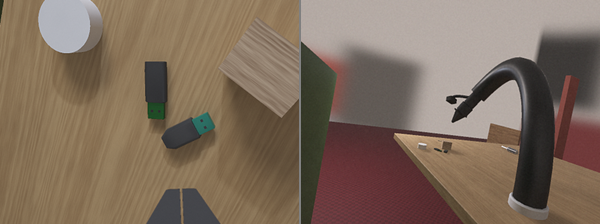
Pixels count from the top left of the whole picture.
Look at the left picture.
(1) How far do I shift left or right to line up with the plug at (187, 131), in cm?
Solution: Right by 1 centimeter.
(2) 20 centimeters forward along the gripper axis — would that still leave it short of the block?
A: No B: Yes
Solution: A
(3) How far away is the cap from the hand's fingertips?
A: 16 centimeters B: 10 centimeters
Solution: A
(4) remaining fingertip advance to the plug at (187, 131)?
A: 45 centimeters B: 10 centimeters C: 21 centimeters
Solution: B
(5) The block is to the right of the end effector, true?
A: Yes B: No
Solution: A
